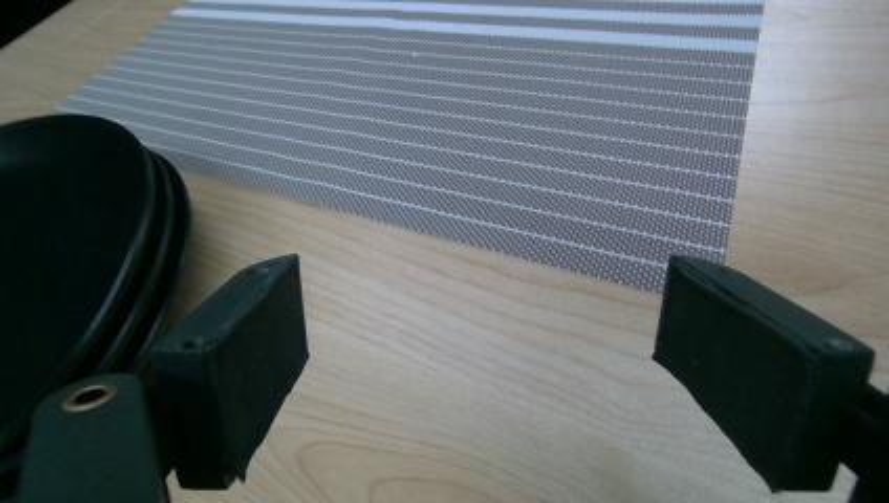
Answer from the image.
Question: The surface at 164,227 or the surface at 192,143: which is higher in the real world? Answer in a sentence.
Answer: It's the surface at 164,227.

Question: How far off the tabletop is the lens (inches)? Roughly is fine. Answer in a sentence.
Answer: The camera is at 6 inches.

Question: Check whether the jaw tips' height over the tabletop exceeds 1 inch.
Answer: Yep.

